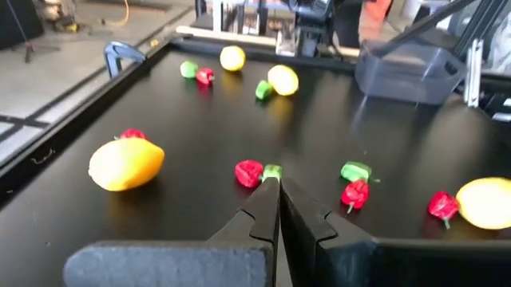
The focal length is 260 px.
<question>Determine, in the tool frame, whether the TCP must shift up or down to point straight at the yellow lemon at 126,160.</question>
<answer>down</answer>
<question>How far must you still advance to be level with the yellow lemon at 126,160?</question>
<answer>about 16.4 centimetres</answer>
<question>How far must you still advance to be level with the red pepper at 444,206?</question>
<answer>about 16.8 centimetres</answer>
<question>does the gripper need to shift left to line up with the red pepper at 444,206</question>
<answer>no</answer>
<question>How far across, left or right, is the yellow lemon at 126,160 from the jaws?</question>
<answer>left 15.5 centimetres</answer>
